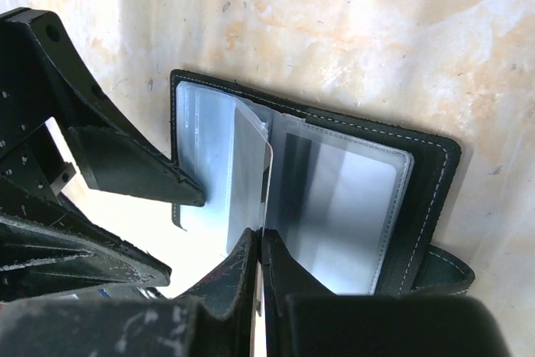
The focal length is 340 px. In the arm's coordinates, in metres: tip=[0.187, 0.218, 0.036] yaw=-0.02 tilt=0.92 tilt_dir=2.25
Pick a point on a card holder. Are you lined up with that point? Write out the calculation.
Card holder: pixel (380, 217)
Where the gripper would land, going straight down: (293, 222)
Error right in the image ≈ 0.045 m
Error up in the image ≈ 0.013 m
Image right, in the arm's axes = (cos(yaw), sin(yaw)) = (cos(-0.02), sin(-0.02)) = (1.000, -0.020)
Image up, in the arm's axes = (-sin(yaw), cos(yaw)) = (0.020, 1.000)
Move = error right * image right + error up * image up = 0.045 * (1.000, -0.020) + 0.013 * (0.020, 1.000) = (0.045, 0.012) m
Target = tip + move = (0.187, 0.218) + (0.045, 0.012) = (0.232, 0.230) m
Length of the move = sqrt(0.045^2 + 0.012^2) = 0.047 m
Lined up (within 0.02 m)? 0.047 >= 0.02, so no
